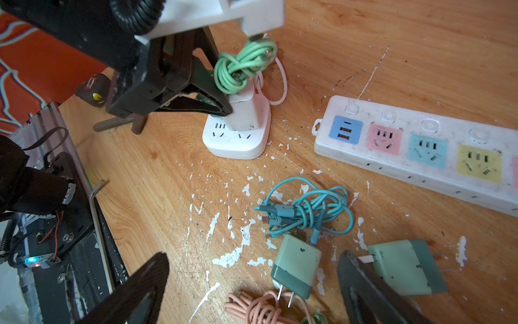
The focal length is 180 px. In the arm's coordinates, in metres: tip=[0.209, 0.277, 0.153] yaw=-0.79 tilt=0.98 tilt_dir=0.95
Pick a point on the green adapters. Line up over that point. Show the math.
Green adapters: at (297, 266)
Where the gripper would land: (277, 259)
Gap right in the image: about 0.020 m
Gap up in the image: about -0.006 m
Image right, in the arm's axes = (cos(yaw), sin(yaw)) = (cos(-0.79), sin(-0.79)) = (0.704, -0.710)
Image up, in the arm's axes = (-sin(yaw), cos(yaw)) = (0.710, 0.704)
Move = gap right * image right + gap up * image up = 0.020 * (0.704, -0.710) + (-0.006) * (0.710, 0.704) = (0.010, -0.018) m
Target = tip + move = (0.209, 0.277) + (0.010, -0.018) = (0.219, 0.259) m
Distance to move = sqrt(0.010^2 + (-0.018)^2) = 0.021 m
Already lined up (within 0.02 m)? 0.021 >= 0.02, so no
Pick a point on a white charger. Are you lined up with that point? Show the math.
White charger: at (245, 115)
Where the gripper would land: (277, 259)
Gap right in the image: about -0.023 m
Gap up in the image: about 0.148 m
Image right, in the arm's axes = (cos(yaw), sin(yaw)) = (cos(-0.79), sin(-0.79)) = (0.704, -0.710)
Image up, in the arm's axes = (-sin(yaw), cos(yaw)) = (0.710, 0.704)
Move = gap right * image right + gap up * image up = -0.023 * (0.704, -0.710) + 0.148 * (0.710, 0.704) = (0.089, 0.121) m
Target = tip + move = (0.209, 0.277) + (0.089, 0.121) = (0.298, 0.398) m
Distance to move = sqrt(0.089^2 + 0.121^2) = 0.150 m
Lined up (within 0.02 m)? 0.150 >= 0.02, so no
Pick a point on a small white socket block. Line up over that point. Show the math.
Small white socket block: at (238, 146)
Where the gripper would land: (277, 259)
Gap right in the image: about -0.044 m
Gap up in the image: about 0.134 m
Image right, in the arm's axes = (cos(yaw), sin(yaw)) = (cos(-0.79), sin(-0.79)) = (0.704, -0.710)
Image up, in the arm's axes = (-sin(yaw), cos(yaw)) = (0.710, 0.704)
Move = gap right * image right + gap up * image up = -0.044 * (0.704, -0.710) + 0.134 * (0.710, 0.704) = (0.064, 0.126) m
Target = tip + move = (0.209, 0.277) + (0.064, 0.126) = (0.273, 0.403) m
Distance to move = sqrt(0.064^2 + 0.126^2) = 0.141 m
Already lined up (within 0.02 m)? 0.141 >= 0.02, so no
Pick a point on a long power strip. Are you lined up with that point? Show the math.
Long power strip: at (420, 151)
Where the gripper would land: (277, 259)
Gap right in the image: about 0.167 m
Gap up in the image: about 0.098 m
Image right, in the arm's axes = (cos(yaw), sin(yaw)) = (cos(-0.79), sin(-0.79)) = (0.704, -0.710)
Image up, in the arm's axes = (-sin(yaw), cos(yaw)) = (0.710, 0.704)
Move = gap right * image right + gap up * image up = 0.167 * (0.704, -0.710) + 0.098 * (0.710, 0.704) = (0.187, -0.050) m
Target = tip + move = (0.209, 0.277) + (0.187, -0.050) = (0.396, 0.227) m
Distance to move = sqrt(0.187^2 + (-0.050)^2) = 0.194 m
Lined up (within 0.02 m)? 0.194 >= 0.02, so no
